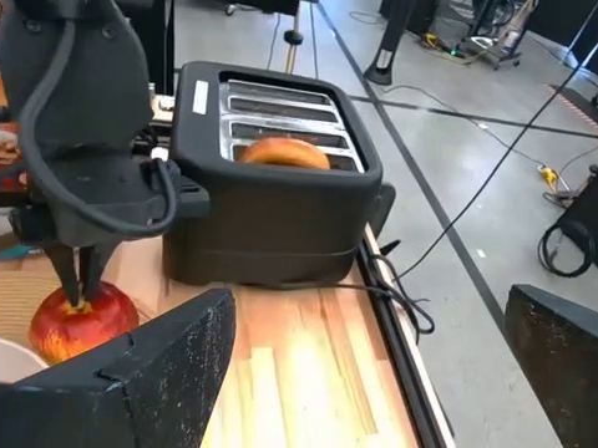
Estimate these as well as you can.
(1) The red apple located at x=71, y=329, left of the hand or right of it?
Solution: left
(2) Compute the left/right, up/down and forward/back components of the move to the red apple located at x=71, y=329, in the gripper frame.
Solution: left by 21.7 cm; down by 12.8 cm; forward by 16.7 cm
